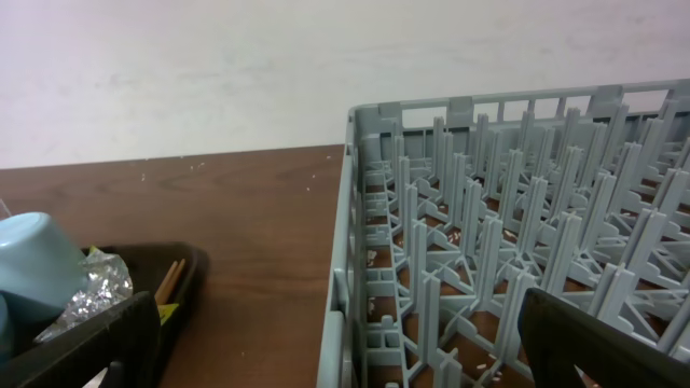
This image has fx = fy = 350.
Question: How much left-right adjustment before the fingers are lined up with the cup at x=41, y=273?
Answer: Left by 25.9 centimeters.

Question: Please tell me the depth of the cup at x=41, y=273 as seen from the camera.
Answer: About 29.7 centimeters.

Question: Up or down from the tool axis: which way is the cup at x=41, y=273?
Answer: Down.

